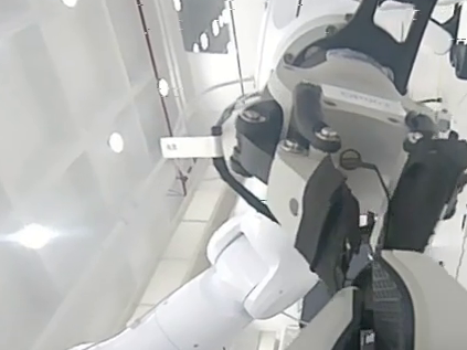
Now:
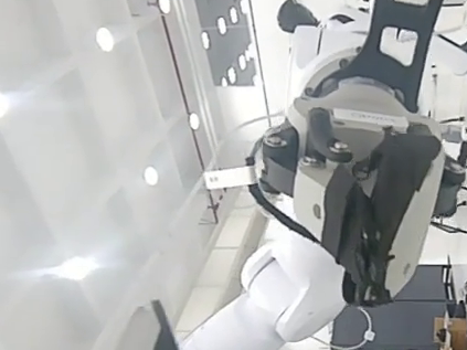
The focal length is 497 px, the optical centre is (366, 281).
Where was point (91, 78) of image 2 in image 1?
[52, 35]
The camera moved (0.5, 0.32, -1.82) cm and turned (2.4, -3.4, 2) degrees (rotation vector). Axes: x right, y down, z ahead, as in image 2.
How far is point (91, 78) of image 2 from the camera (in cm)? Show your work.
Match in image 1: (52, 35)
Lens distortion: small
Without the rotation = (52, 35) rotated by (-2.4, 3.4, -2) degrees = (90, 78)
Parallax in x = 90 − 91 = -1 px, too small to triangulate
Depth ≈ 564.6 cm
